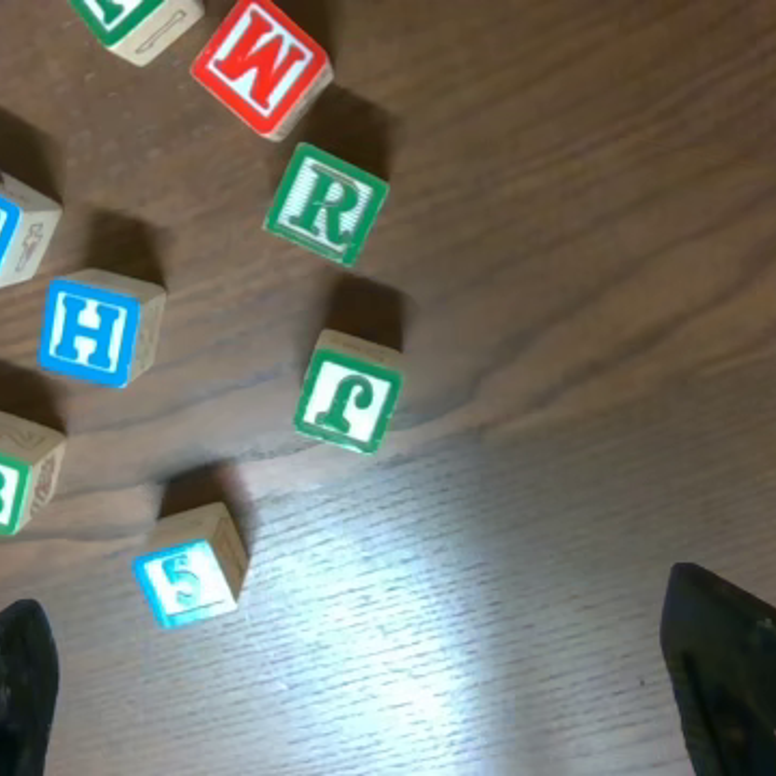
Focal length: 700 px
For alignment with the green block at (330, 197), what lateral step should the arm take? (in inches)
About 0.1 inches to the left.
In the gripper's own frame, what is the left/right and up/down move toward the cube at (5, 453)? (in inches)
You'd move 4.5 inches to the left and 2.0 inches down.
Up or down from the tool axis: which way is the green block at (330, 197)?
It's up.
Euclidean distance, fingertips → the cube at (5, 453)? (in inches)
The cube at (5, 453) is 7.3 inches away.
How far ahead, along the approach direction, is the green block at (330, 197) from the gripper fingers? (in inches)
5.7 inches forward.
